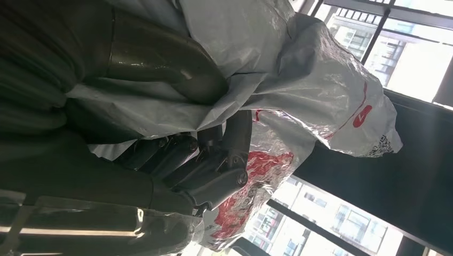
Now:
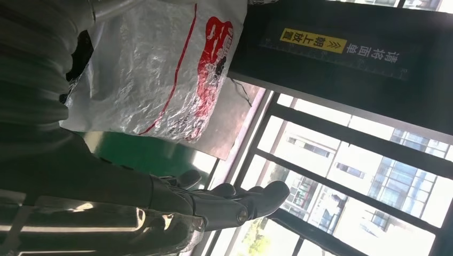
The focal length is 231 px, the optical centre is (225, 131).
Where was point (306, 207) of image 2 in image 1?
[272, 235]
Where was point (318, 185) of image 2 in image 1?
[284, 215]
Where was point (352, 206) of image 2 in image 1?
[316, 236]
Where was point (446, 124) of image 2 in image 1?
[367, 197]
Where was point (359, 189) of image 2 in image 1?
[323, 221]
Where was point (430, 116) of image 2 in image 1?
[355, 187]
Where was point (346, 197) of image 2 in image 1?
[311, 227]
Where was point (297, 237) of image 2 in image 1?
out of view
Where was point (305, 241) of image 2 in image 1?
out of view
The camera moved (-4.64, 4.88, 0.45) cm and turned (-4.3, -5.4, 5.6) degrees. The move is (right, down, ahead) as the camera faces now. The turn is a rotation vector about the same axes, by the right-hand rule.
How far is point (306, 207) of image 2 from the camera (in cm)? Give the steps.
Same point in image 1: (272, 235)
Lens distortion: small
Without the rotation = (272, 235) rotated by (4.3, 5.4, -5.6) degrees = (303, 211)
Parallax in y = 211 - 207 = 4 px, too small to triangulate
Depth ≈ 277.2 cm
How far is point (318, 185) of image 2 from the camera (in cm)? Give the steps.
Same point in image 1: (284, 215)
Lens distortion: small
Without the rotation = (284, 215) rotated by (4.3, 5.4, -5.6) degrees = (313, 191)
Parallax in y = 191 - 185 = 6 px, too small to triangulate
Depth ≈ 279.8 cm
